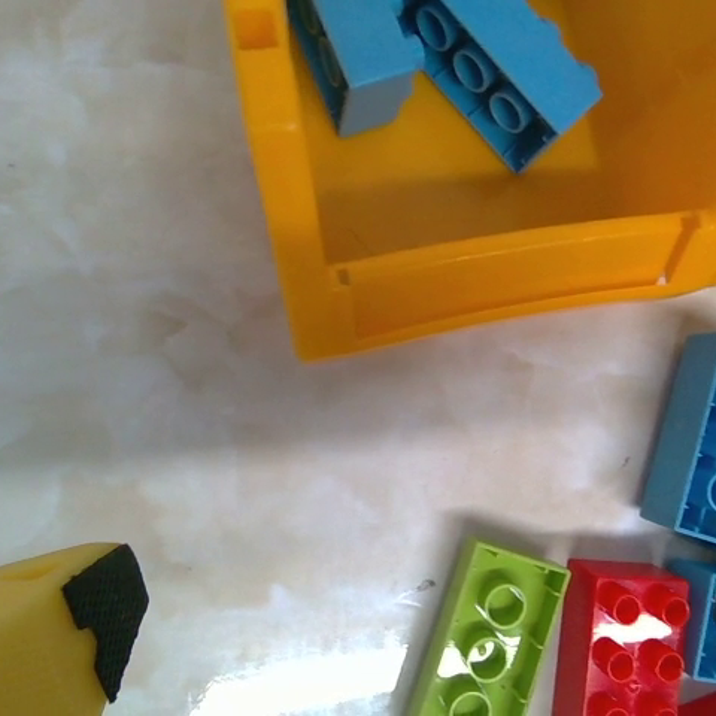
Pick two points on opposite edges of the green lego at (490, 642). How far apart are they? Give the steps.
True size: about 3.3 cm
Opposite edges: (438, 625), (540, 659)
Size in the image = sqrt((540 - 438)^2 + (659 - 625)^2) = 108 px
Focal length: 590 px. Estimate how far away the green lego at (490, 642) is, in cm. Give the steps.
Distance from the camera = focal length * true size / size in the image = 590 * 3.3 / 108 = 18.0 cm
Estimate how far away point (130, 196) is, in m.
0.167
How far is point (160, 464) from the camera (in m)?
0.165
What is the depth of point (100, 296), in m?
0.164
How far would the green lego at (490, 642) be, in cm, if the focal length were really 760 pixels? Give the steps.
Distance from the camera = focal length * true size / size in the image = 760 * 3.3 / 108 = 23.2 cm
